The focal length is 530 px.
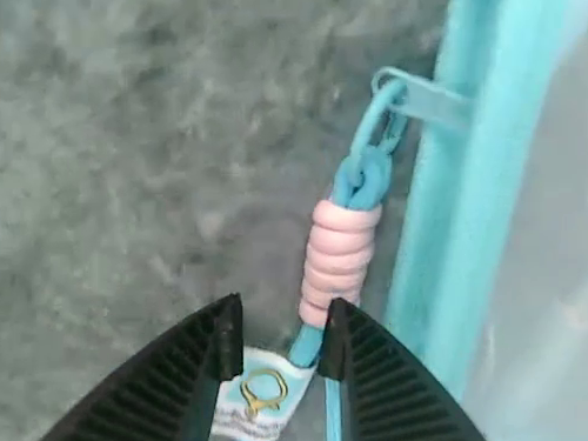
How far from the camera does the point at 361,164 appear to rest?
11.4cm

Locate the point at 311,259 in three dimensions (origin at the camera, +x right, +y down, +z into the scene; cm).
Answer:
(0.4, 0.9, 12.5)

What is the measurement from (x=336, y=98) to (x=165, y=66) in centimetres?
3.6

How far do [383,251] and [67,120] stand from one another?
77mm

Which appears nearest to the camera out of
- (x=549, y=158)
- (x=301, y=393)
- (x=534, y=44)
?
(x=534, y=44)

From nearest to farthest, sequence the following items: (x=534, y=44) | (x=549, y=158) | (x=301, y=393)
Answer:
(x=534, y=44) → (x=549, y=158) → (x=301, y=393)

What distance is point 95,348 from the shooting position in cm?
14.2

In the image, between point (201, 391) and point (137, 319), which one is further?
point (137, 319)

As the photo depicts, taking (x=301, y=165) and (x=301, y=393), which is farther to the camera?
(x=301, y=393)

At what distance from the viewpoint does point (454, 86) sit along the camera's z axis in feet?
0.359

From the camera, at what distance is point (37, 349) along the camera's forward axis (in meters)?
0.142

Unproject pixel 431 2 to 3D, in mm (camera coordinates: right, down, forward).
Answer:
(27, -43, 106)

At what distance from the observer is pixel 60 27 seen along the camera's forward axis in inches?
4.23

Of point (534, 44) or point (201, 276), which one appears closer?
point (534, 44)

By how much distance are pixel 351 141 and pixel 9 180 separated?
7.8cm

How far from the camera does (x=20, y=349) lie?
142mm

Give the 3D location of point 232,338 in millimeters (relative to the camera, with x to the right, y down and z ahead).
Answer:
(-14, 26, 117)

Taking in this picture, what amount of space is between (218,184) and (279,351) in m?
0.050

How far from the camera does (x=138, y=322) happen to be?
5.44 inches

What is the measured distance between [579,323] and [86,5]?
13.8cm

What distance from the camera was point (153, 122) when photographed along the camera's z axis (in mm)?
116

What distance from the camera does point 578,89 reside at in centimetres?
11.3

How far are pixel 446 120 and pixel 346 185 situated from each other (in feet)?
0.080
